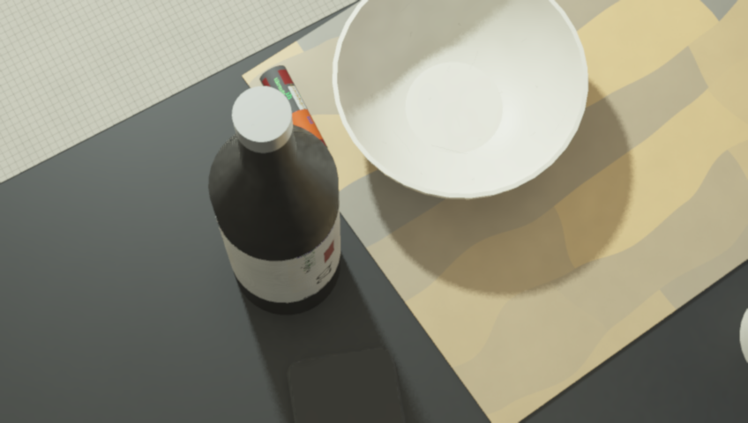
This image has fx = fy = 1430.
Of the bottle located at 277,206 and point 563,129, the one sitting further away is point 563,129.
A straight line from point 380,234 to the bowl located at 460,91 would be 5 inches long.
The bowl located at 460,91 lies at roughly 41 inches from the camera.
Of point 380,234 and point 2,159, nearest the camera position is point 380,234.
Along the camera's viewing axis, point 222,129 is 41 inches out.
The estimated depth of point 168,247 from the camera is 40 inches.
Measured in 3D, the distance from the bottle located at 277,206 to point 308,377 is 9 inches.
